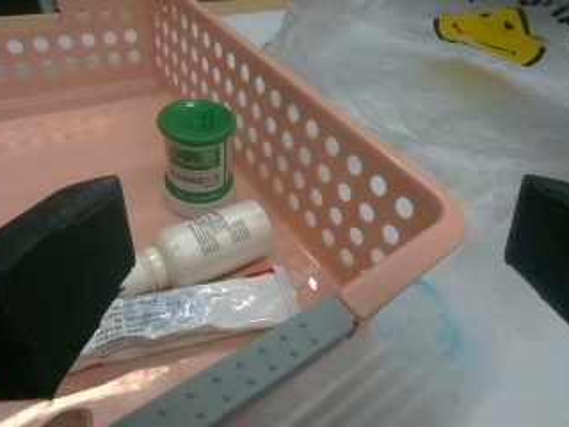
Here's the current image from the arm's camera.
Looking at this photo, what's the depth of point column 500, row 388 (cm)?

About 17.5 cm.

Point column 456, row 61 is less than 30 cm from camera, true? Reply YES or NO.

NO

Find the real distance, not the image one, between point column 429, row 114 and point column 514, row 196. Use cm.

Best guess: 11.1 cm.

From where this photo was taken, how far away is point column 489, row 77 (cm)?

Point column 489, row 77 sits about 42.8 cm away.

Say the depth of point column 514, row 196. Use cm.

About 27.9 cm.

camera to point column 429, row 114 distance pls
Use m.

Close to 0.348 m.

